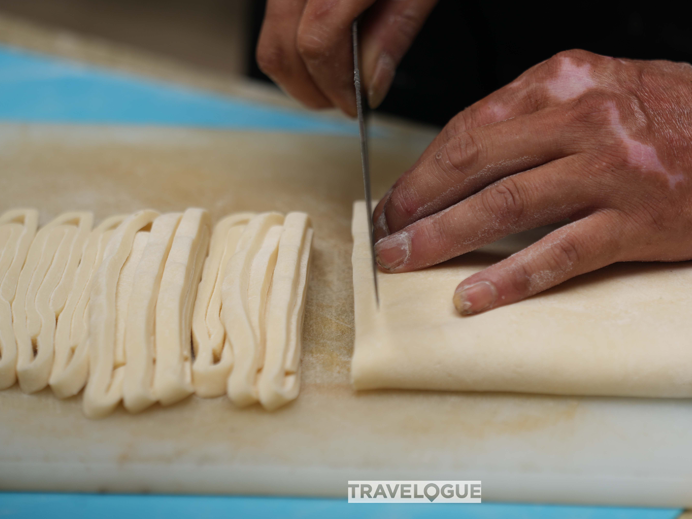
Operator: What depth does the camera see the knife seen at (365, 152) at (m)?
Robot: About 0.362 m from the camera.
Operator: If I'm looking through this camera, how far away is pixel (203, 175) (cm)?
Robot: Close to 50.5 cm.
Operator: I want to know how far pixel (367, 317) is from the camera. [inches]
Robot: Approximately 13.8 in.
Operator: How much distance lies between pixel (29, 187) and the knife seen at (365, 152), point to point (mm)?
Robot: 229 mm
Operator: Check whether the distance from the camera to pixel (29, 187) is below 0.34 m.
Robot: no
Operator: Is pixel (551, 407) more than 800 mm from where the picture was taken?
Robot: no
